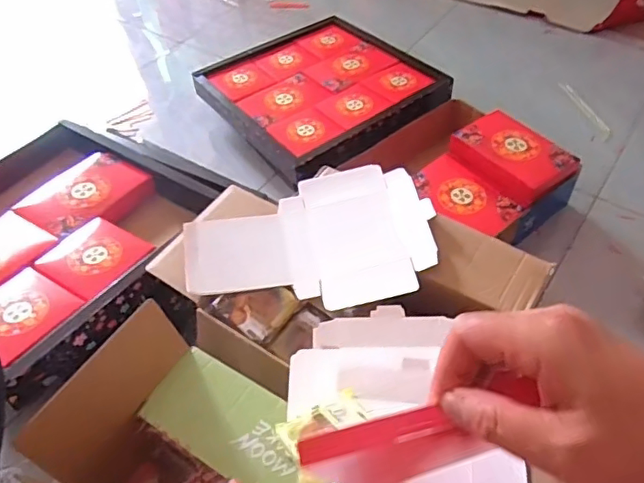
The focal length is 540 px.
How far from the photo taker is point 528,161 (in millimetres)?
987

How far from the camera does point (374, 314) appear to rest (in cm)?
70.5

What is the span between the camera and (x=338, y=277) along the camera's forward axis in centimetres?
76.6

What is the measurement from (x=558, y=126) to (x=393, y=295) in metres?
0.757

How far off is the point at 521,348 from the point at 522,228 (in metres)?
0.850

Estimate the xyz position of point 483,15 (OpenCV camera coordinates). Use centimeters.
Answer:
(46.6, -65.4, 156.8)

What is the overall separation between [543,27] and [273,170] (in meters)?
0.923

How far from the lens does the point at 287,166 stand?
43.45 inches

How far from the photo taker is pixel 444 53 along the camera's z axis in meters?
1.476

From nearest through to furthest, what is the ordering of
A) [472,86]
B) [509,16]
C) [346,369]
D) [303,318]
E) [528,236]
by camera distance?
[346,369] → [303,318] → [528,236] → [472,86] → [509,16]

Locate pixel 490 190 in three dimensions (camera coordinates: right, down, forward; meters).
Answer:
(0.317, -0.096, 1.020)

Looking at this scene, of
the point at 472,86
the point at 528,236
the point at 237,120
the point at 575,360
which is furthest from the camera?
the point at 472,86

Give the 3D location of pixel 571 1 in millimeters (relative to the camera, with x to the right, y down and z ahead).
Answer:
(769, -741, 1672)

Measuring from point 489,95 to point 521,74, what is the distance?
0.338 feet

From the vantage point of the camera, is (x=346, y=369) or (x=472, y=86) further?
(x=472, y=86)

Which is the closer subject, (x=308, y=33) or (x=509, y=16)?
(x=308, y=33)

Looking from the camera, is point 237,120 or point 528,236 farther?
point 237,120

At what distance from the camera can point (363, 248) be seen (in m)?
0.792

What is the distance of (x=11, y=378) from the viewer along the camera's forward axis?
0.665 m

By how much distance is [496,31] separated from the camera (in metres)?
1.500

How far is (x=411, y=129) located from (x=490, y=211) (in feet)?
0.890

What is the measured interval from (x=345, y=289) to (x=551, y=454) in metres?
0.548

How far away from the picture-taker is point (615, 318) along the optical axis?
0.936 metres
